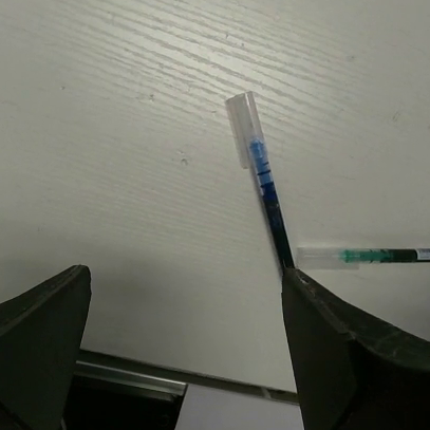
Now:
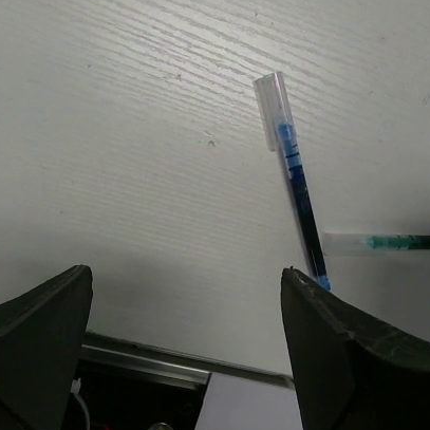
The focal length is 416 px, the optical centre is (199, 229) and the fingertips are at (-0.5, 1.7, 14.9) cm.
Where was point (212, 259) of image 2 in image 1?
[189, 274]
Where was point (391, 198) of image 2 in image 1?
[363, 212]
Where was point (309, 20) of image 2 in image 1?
[279, 41]
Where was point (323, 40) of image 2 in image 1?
[294, 60]
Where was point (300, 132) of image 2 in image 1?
[272, 149]
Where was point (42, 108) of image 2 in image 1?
[18, 129]
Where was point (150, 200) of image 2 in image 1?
[125, 217]
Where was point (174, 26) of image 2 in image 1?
[146, 48]
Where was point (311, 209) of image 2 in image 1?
[283, 224]
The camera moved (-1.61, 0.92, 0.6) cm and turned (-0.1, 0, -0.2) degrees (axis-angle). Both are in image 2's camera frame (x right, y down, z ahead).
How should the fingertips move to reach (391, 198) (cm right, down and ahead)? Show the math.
In image 1: (363, 212)
Lens distortion: small
Corrected for the turn = (363, 212) rotated by (0.1, 0, 0.2) degrees = (363, 212)
Shift in x = 363 - 391 = -28 px
Pixels from centre = 363 - 199 = 164 px
Depth = (focal length * move right - pixels from centre * move ahead) / shift = (416 * (-1.61) - 164 * 0.6) / (-28) = (-669.76 - 98.4) / (-28) = -768.16 / (-28) = 27.4 cm
Right of the camera: about 12.8 cm
Down from the camera: about -2.1 cm
From the fingertips = (right, down, depth) - fingertips = (12.8, -2.1, 27.4) - (-0.5, 1.7, 14.9) = (13.3, -3.8, 12.5) cm
If I closed now, would that point be between the fingertips? no
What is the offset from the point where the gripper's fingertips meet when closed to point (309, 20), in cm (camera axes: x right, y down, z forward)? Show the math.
In image 1: (279, 41)
Lens distortion: small
Corrected for the turn = (279, 41) rotated by (0.1, 0, 0.2) degrees = (280, 40)
Shift in x = 280 - 309 = -29 px
Pixels from centre = 280 - 199 = 81 px
Depth = (focal length * move right - pixels from centre * move ahead) / shift = (416 * (-1.61) - 81 * 0.6) / (-29) = (-669.76 - 48.6) / (-29) = -718.36 / (-29) = 24.8 cm
Right of the camera = (x - centre x) * depth / focal length = (309 - 199) * 24.8 / 416 = 6.6 cm
Down from the camera = (y - centre y) * depth / focal length = (20 - 229) * 24.8 / 416 = -12.5 cm
From the fingertips = (right, down, depth) - fingertips = (6.6, -12.5, 24.8) - (-0.5, 1.7, 14.9) = (7.1, -14.2, 9.9) cm
If I closed now, would that point be between the fingertips? no
